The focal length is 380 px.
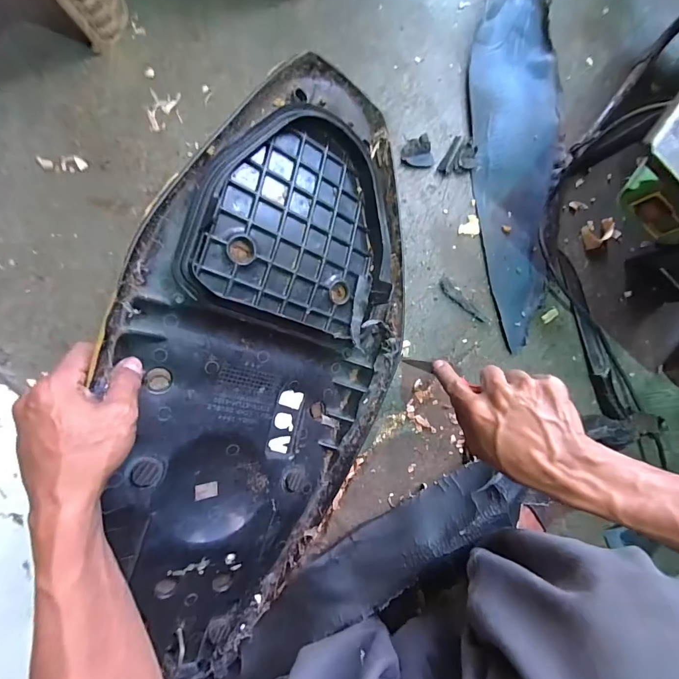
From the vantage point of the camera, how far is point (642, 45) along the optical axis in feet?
1.720

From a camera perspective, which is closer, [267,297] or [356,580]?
[267,297]

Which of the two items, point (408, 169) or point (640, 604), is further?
point (408, 169)

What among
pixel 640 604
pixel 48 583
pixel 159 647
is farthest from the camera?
pixel 159 647

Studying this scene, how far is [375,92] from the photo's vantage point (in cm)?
50.1

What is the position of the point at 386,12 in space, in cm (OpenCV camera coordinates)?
(6.4, -42.3, 50.0)

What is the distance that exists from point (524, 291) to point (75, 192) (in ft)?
1.908

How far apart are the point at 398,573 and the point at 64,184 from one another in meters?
0.610

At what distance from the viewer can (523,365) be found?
1.739 ft

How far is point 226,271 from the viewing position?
0.383 m

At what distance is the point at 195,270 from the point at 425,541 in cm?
41.0

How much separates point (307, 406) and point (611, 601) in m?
0.350

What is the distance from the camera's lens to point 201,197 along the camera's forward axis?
0.359m

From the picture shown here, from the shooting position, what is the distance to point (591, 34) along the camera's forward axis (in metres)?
0.521

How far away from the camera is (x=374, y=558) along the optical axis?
0.460 meters

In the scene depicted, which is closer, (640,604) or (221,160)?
(640,604)

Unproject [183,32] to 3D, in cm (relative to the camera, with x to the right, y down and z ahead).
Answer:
(-18.4, -36.8, 48.2)

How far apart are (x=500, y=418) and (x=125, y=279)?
0.327 metres

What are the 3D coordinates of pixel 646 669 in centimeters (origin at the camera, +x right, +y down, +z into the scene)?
(12.2, 13.1, 13.7)

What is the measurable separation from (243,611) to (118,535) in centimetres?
18.8

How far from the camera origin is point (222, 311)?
15.16 inches

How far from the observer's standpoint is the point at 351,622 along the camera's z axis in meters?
0.431

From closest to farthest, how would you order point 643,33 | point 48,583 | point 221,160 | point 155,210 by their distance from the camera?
1. point 48,583
2. point 155,210
3. point 221,160
4. point 643,33
